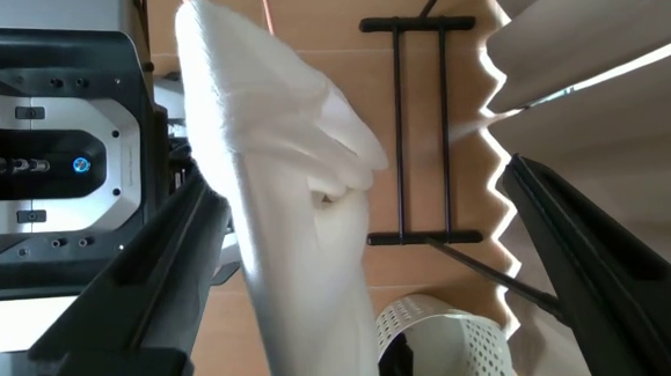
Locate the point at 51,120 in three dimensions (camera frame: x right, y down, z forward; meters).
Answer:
(-0.288, -0.068, 0.380)

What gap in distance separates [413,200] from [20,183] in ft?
3.51

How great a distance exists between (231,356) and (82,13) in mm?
1179

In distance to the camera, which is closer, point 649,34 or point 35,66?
point 35,66

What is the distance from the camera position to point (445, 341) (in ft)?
3.84

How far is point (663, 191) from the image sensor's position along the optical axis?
624 millimetres

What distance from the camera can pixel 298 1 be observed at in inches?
48.98

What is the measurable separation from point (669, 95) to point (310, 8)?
1023 millimetres

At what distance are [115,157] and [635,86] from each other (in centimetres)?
86.7

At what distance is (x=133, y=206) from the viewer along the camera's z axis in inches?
15.91

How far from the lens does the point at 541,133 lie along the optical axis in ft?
3.31

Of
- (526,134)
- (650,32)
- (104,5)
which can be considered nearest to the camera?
(104,5)

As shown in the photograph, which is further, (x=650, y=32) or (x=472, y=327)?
(x=472, y=327)

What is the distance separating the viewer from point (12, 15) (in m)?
0.36

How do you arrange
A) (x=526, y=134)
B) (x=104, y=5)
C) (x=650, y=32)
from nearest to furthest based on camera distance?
1. (x=104, y=5)
2. (x=650, y=32)
3. (x=526, y=134)

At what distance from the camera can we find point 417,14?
4.156ft

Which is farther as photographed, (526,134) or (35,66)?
(526,134)

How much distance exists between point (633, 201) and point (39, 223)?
0.94 meters

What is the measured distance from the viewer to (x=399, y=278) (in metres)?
1.26

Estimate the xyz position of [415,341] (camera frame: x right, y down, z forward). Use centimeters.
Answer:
(25.4, 48.3, 116.5)

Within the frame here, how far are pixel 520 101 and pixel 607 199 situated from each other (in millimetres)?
434

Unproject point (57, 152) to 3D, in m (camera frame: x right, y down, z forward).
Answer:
(-0.290, -0.038, 0.391)

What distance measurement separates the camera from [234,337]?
127.2cm
